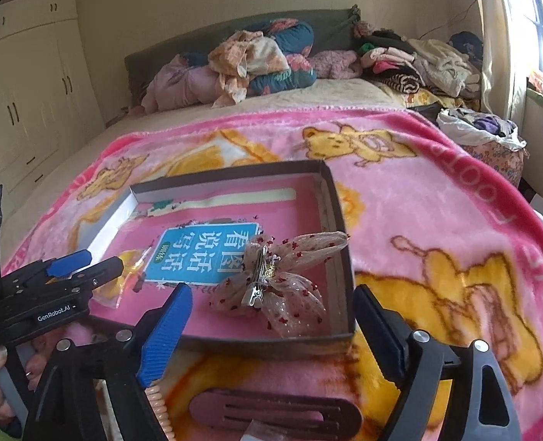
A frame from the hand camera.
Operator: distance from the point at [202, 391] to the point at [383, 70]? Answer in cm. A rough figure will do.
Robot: 163cm
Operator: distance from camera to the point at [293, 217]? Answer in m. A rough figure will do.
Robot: 0.26m
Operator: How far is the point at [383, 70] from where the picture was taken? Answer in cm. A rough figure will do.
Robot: 113cm
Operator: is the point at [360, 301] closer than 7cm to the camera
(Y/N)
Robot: N
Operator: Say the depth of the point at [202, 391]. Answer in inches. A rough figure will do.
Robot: 5in
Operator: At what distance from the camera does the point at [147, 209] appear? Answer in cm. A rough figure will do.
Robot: 33cm
